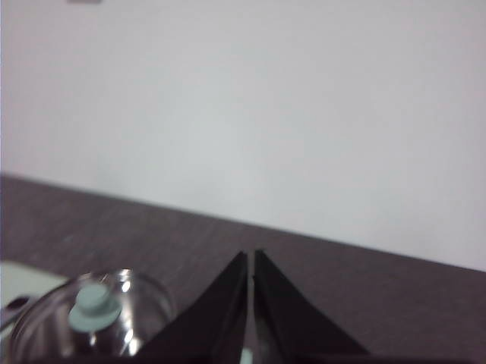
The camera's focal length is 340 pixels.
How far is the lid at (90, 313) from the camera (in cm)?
34.4
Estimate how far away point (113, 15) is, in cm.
71.9
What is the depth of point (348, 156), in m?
0.693
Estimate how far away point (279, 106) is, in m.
0.695
